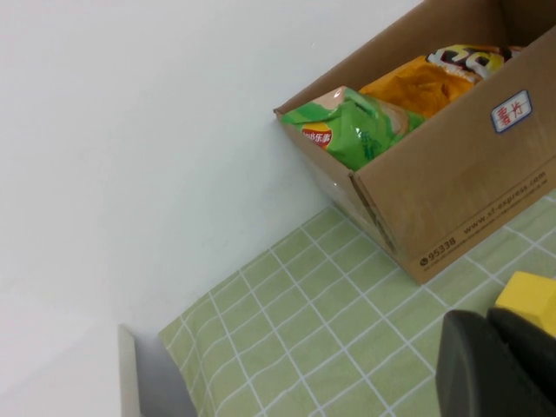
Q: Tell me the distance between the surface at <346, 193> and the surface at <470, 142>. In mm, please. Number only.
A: 118
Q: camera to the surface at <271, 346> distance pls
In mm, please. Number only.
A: 565
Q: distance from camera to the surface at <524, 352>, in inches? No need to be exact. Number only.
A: 4
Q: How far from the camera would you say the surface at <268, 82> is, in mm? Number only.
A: 599
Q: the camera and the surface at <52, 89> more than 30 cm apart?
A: Yes
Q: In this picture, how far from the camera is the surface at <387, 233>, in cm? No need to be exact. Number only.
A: 48
